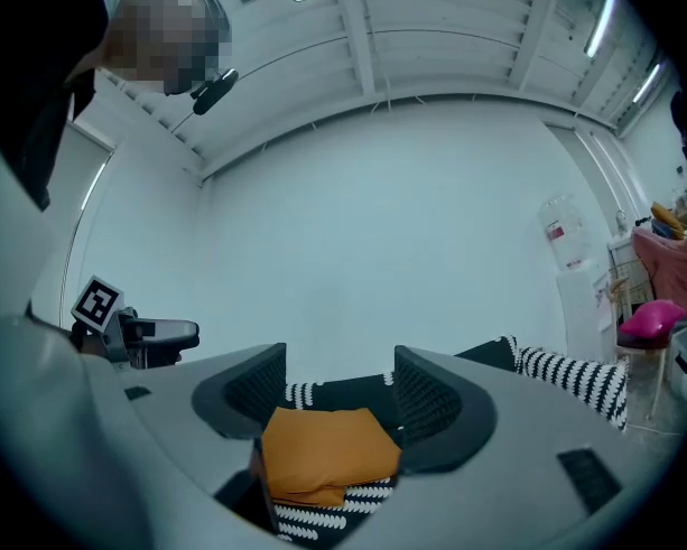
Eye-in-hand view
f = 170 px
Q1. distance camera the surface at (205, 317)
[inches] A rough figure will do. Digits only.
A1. 45

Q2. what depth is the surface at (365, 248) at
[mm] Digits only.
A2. 950

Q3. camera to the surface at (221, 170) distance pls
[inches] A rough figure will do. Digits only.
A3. 54

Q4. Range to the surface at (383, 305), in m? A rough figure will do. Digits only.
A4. 0.87

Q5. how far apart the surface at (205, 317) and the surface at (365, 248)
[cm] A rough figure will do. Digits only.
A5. 135

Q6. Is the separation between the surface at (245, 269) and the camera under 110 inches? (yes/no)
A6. yes

